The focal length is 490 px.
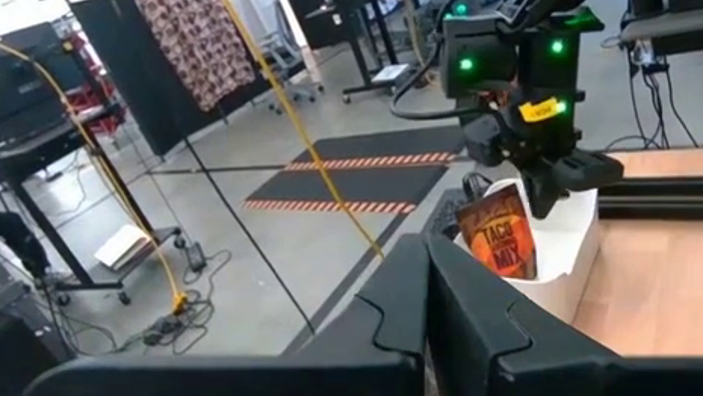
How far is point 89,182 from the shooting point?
192.41 inches

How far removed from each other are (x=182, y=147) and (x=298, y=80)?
1.542 meters

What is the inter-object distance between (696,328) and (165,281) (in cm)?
279.3

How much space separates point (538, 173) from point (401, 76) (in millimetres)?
4044

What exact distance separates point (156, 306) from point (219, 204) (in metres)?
1.081

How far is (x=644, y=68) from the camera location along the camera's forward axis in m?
0.888

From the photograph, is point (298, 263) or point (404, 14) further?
point (404, 14)

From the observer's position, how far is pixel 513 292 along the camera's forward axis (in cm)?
7.5

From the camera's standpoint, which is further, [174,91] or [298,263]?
[174,91]

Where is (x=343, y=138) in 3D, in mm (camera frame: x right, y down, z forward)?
(-55, -471, 3842)

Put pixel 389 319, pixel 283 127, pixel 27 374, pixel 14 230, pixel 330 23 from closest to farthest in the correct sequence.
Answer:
pixel 389 319 → pixel 27 374 → pixel 14 230 → pixel 283 127 → pixel 330 23

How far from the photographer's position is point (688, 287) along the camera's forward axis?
49.5 cm

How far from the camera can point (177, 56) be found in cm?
542.4

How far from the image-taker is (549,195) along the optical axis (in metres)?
0.503

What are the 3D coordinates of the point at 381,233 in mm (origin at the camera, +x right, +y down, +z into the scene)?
(152, 173, 2426)

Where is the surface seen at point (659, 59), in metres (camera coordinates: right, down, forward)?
(0.563, -0.252, 0.850)

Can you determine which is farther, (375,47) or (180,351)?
(375,47)

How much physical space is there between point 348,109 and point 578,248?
4.029 meters

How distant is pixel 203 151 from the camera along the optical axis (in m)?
5.023

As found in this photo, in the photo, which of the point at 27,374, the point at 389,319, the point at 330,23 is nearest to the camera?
the point at 389,319

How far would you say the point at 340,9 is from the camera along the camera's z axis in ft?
13.802

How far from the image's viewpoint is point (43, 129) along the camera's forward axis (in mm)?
2588

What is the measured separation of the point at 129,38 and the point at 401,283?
572.4 cm
